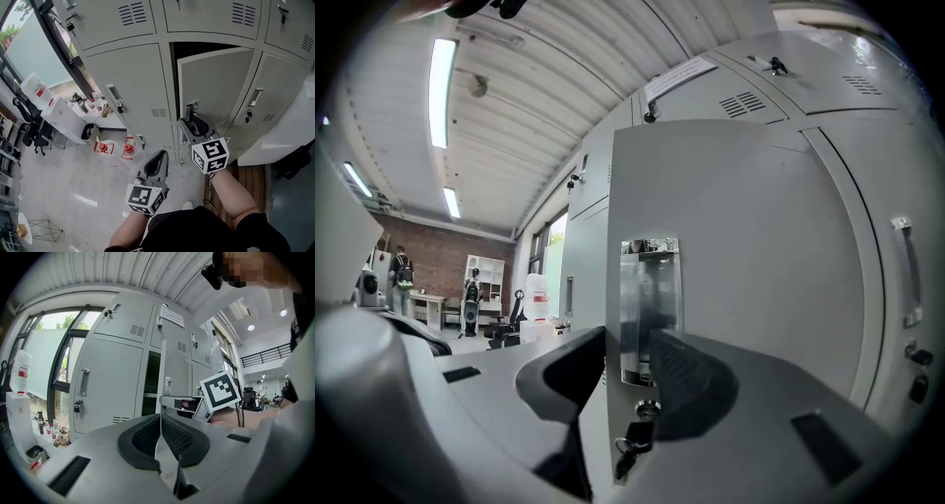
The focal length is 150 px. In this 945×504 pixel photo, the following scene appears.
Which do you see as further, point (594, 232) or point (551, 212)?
point (551, 212)

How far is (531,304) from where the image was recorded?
3.965 ft

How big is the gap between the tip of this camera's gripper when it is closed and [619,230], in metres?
0.074

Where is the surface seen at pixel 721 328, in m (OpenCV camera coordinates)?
(0.064, 0.053, 0.089)

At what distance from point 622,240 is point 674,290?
0.055 m

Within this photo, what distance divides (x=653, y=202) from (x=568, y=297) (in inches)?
13.55

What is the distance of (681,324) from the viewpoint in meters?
0.096

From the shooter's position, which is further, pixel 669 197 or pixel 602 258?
pixel 602 258

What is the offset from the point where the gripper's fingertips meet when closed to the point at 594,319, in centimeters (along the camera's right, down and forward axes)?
(-6.4, 8.1, 17.6)

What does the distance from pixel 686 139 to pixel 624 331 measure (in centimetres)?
18.1

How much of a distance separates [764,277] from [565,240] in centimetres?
46.5

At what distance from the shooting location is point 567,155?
5.473ft

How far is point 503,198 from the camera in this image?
2.272 metres

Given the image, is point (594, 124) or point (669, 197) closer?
point (669, 197)

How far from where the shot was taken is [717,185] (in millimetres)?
106

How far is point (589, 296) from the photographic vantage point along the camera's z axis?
309mm

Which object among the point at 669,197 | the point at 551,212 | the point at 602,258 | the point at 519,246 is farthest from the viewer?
the point at 519,246

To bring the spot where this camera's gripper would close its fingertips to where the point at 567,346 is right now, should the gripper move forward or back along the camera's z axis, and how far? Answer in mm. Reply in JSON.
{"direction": "back", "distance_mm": 40}

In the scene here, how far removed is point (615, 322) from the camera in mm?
106

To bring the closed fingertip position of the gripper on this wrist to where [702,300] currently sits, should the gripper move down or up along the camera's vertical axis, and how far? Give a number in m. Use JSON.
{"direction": "up", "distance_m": 0.020}

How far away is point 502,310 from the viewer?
3013mm

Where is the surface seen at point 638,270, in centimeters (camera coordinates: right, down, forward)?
(0.6, 1.3, 11.0)

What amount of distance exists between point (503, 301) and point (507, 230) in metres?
1.943

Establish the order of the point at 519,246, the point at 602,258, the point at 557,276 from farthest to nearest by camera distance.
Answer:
1. the point at 519,246
2. the point at 557,276
3. the point at 602,258

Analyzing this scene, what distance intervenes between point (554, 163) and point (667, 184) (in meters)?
2.328

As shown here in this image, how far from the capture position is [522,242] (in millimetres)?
3088

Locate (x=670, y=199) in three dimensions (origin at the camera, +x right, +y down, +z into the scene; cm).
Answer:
(3.3, -4.3, 11.4)
